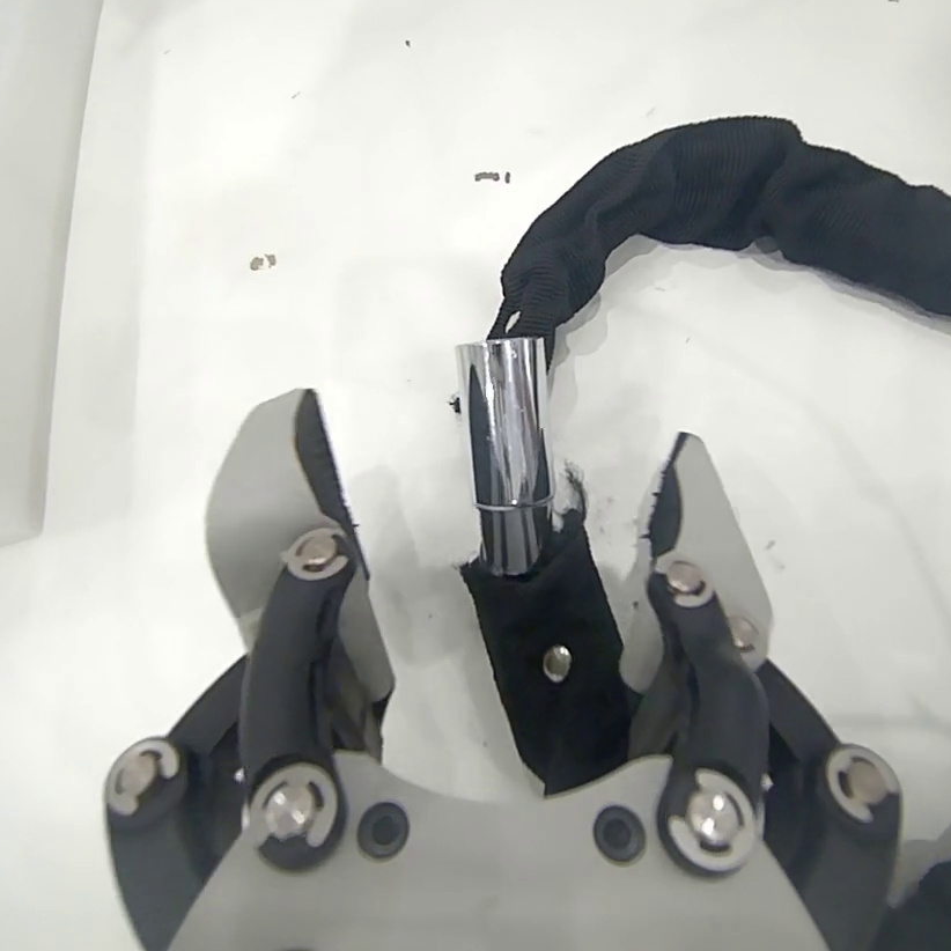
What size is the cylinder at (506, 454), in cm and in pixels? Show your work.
Real span ≈ 4.8 cm
Edges: (499, 339), (514, 575)
Span in pixels = √((514 − 499)² + (575 − 339)²) = 236 px
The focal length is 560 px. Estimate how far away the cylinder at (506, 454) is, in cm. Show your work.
Depth = focal length × real span ÷ span in pixels = 560 × 4.8 ÷ 236 = 11.4 cm
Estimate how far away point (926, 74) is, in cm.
16.9
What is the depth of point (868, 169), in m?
0.143
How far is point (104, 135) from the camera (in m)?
0.213
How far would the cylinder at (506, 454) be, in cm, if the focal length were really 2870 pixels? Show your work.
Depth = focal length × real span ÷ span in pixels = 2870 × 4.8 ÷ 236 = 58.4 cm
